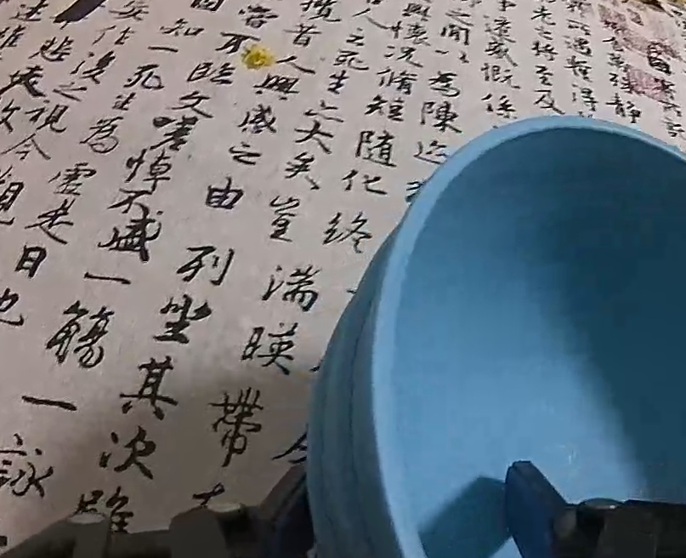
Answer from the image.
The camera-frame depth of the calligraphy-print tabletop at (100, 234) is 248 millimeters.
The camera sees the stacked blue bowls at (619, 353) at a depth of 176 millimeters.
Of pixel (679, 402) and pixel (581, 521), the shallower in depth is pixel (581, 521).
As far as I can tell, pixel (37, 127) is 271 millimeters from the camera.
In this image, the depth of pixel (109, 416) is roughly 209 millimeters.
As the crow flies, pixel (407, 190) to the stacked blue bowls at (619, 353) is 144 millimeters.
